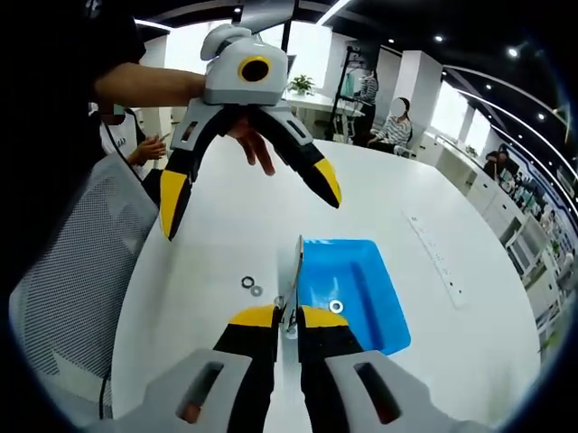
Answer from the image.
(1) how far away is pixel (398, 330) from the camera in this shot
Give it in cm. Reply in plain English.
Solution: 17.8 centimetres, roughly.
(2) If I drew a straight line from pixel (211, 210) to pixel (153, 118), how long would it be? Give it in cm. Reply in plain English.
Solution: That's roughly 332.3 centimetres.
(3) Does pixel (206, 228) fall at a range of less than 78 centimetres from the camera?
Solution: yep
